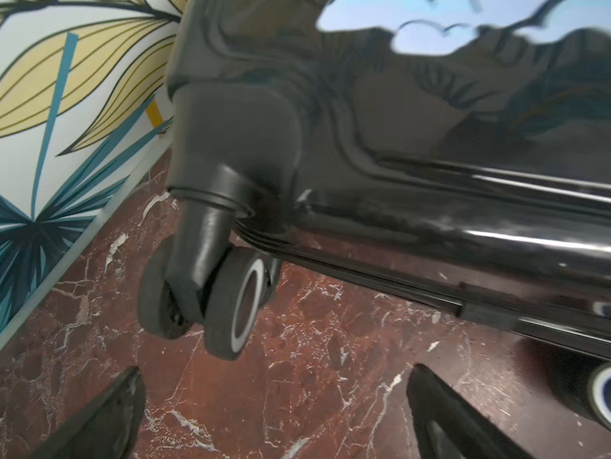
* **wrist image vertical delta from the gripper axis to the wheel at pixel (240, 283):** Up: 20 mm.
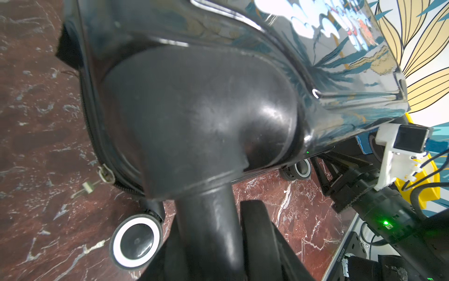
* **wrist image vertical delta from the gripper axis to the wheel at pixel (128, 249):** Down: 91 mm.
